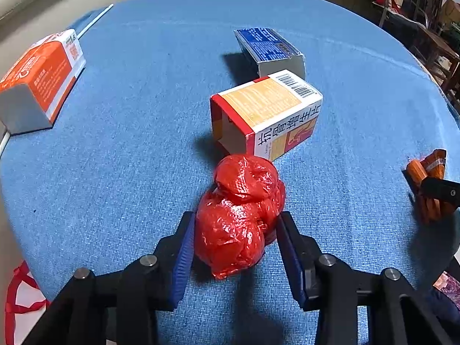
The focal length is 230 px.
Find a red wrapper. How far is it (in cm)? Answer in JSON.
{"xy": [235, 216], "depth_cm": 10.8}
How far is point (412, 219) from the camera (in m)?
0.15
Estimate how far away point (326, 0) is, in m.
2.01
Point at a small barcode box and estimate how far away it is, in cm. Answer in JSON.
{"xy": [264, 116], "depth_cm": 14.8}
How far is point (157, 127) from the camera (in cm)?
18.9
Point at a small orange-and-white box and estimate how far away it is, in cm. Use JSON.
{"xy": [57, 56], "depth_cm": 18.2}
